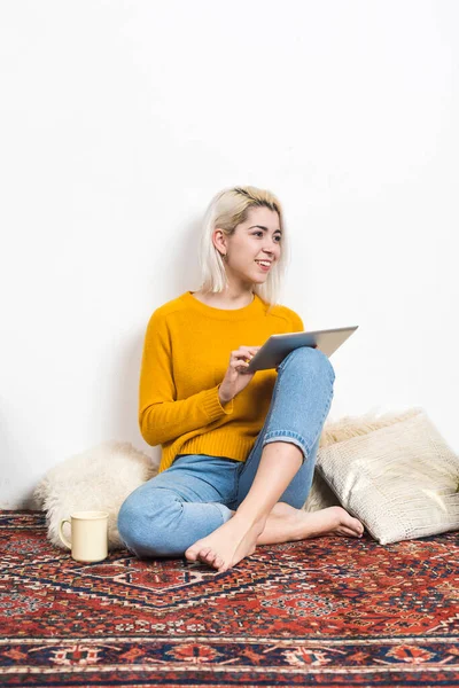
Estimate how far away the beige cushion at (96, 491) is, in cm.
209.4
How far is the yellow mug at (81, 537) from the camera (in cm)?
172.5
